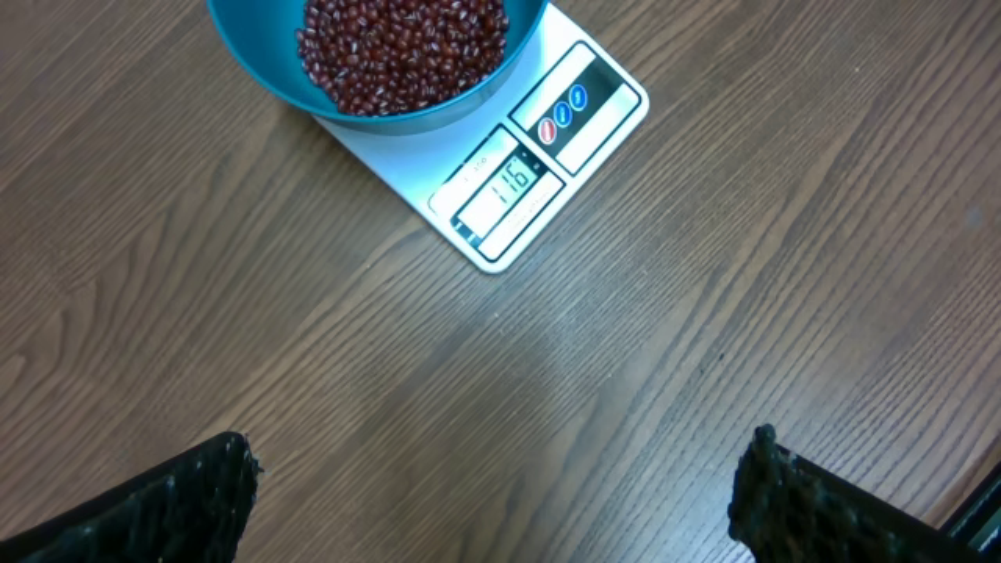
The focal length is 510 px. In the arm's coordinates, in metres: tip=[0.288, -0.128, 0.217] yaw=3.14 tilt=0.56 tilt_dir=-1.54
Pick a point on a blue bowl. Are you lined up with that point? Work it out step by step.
Blue bowl: at (258, 24)
Where the gripper would land: (509, 374)
Gap right in the image ≈ -0.131 m
Gap up in the image ≈ 0.185 m
Image right, in the arm's axes = (cos(yaw), sin(yaw)) = (cos(3.14), sin(3.14)) = (-1.000, 0.002)
Image up, in the arm's axes = (-sin(yaw), cos(yaw)) = (-0.002, -1.000)
Move = gap right × image right + gap up × image up = -0.131 × (-1.000, 0.002) + 0.185 × (-0.002, -1.000) = (0.131, -0.185) m
Goal = tip + move = (0.288, -0.128) + (0.131, -0.185) = (0.419, -0.313) m
Distance to move = √(0.131² + (-0.185)²) = 0.227 m
Lined up (within 0.02 m)? 0.227 ≥ 0.02, so no
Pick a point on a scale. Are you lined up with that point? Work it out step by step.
Scale: at (488, 172)
Where the gripper would land: (509, 374)
Gap right in the image ≈ -0.013 m
Gap up in the image ≈ 0.123 m
Image right, in the arm's axes = (cos(yaw), sin(yaw)) = (cos(3.14), sin(3.14)) = (-1.000, 0.002)
Image up, in the arm's axes = (-sin(yaw), cos(yaw)) = (-0.002, -1.000)
Move = gap right × image right + gap up × image up = -0.013 × (-1.000, 0.002) + 0.123 × (-0.002, -1.000) = (0.013, -0.123) m
Goal = tip + move = (0.288, -0.128) + (0.013, -0.123) = (0.301, -0.251) m
Distance to move = √(0.013² + (-0.123)²) = 0.124 m
Lined up (within 0.02 m)? 0.124 ≥ 0.02, so no
